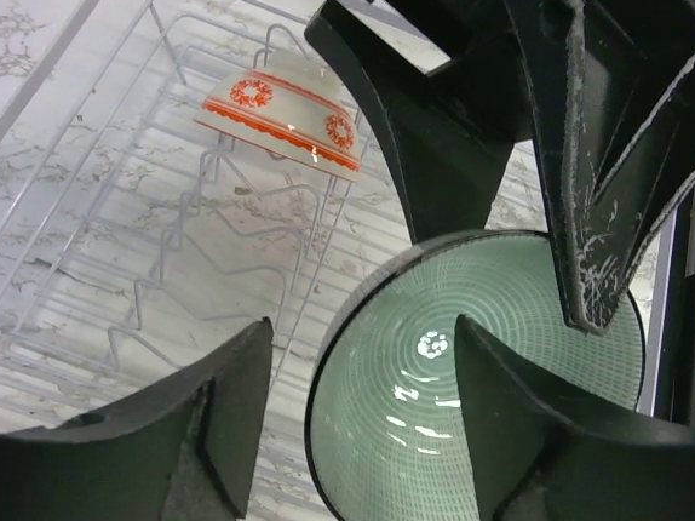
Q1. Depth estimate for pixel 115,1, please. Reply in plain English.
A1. Pixel 115,1 has a depth from the camera of 0.431 m.

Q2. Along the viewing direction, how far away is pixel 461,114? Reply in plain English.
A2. The range from the camera to pixel 461,114 is 0.194 m.

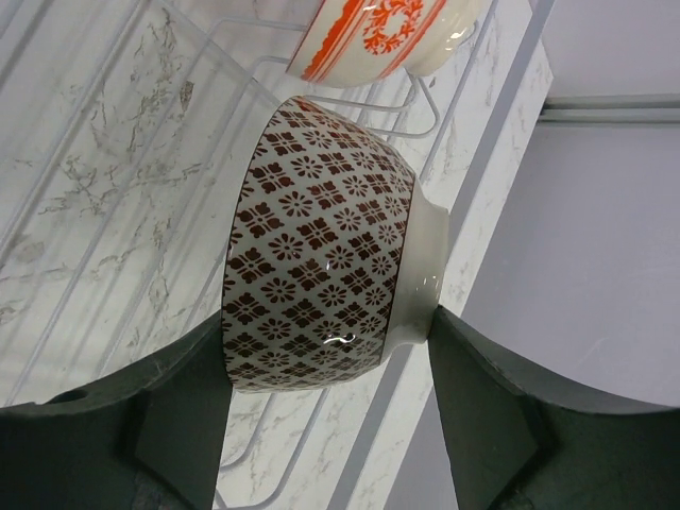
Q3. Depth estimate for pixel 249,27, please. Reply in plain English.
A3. Pixel 249,27 has a depth from the camera of 0.233 m.

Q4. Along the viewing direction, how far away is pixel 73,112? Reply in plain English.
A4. The range from the camera to pixel 73,112 is 0.184 m.

